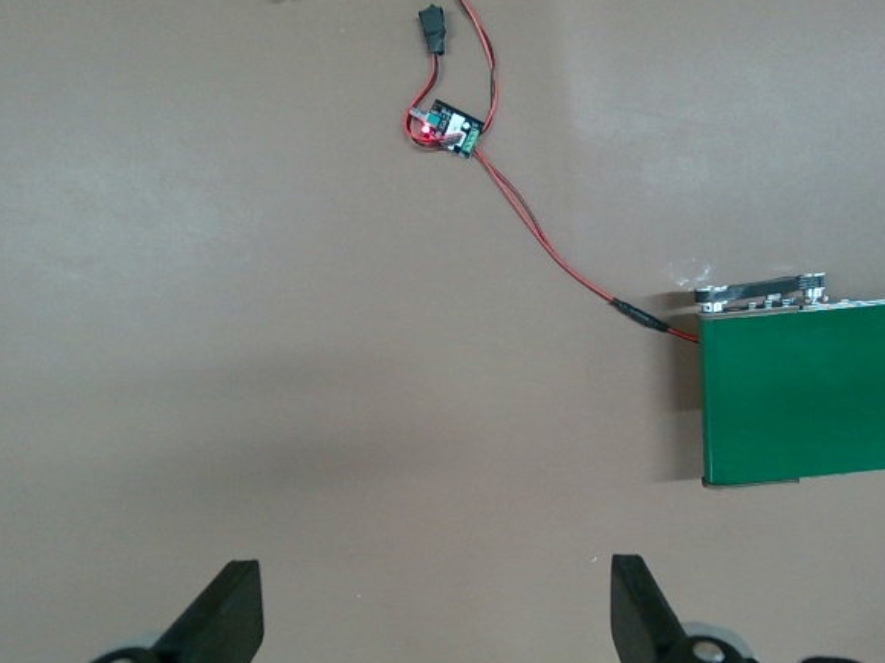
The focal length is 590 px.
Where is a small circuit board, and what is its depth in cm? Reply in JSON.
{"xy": [460, 130], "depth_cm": 52.7}
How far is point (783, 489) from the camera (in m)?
0.594
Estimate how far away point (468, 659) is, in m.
0.633
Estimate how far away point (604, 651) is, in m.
0.629
